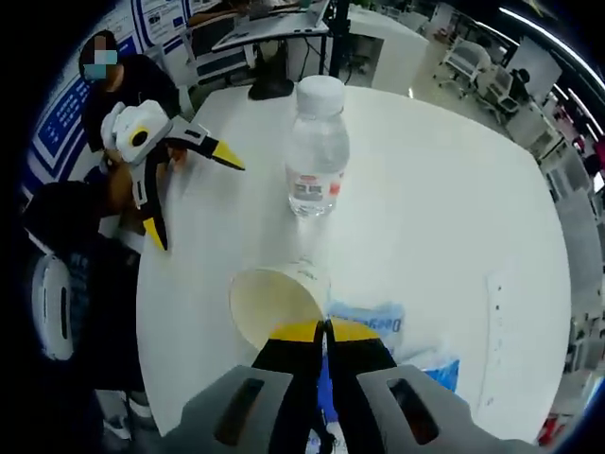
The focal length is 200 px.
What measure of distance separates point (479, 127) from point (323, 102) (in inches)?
24.09

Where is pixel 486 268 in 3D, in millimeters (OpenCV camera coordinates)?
(278, 65, 252)

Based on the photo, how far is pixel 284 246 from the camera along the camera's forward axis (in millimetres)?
244

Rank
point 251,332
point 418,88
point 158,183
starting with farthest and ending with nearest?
point 418,88 > point 158,183 > point 251,332

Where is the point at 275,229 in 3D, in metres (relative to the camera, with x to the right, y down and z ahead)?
(-0.059, -0.001, 0.250)

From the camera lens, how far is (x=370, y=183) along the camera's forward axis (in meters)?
0.286

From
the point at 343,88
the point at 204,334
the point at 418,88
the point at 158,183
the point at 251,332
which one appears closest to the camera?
the point at 343,88

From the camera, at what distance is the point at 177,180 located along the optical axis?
268 millimetres

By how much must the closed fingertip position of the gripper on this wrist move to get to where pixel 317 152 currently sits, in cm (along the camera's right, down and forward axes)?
(-1.5, -11.1, 1.0)

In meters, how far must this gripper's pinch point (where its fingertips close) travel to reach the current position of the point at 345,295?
0.105

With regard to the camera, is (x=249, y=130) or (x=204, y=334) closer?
(x=204, y=334)

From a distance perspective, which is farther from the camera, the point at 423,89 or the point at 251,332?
the point at 423,89

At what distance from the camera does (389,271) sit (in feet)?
0.793

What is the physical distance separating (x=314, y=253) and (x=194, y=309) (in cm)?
17.6

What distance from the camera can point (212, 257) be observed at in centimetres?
23.1

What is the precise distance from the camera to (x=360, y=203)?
0.272 metres

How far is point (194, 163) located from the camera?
280mm

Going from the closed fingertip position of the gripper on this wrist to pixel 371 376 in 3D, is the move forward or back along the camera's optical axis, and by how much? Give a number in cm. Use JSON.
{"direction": "back", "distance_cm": 7.5}

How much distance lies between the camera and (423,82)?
1.798 metres

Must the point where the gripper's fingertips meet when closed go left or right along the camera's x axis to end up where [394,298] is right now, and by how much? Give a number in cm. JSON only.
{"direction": "right", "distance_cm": 8.0}

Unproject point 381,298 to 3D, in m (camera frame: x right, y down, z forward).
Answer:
(0.073, 0.084, 0.230)

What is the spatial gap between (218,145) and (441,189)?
0.344 metres

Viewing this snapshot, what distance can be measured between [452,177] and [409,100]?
24.0cm

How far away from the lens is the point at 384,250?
0.251m

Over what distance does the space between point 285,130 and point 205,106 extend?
232 millimetres

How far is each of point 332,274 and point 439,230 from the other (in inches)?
6.92

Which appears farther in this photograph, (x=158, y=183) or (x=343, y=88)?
(x=158, y=183)
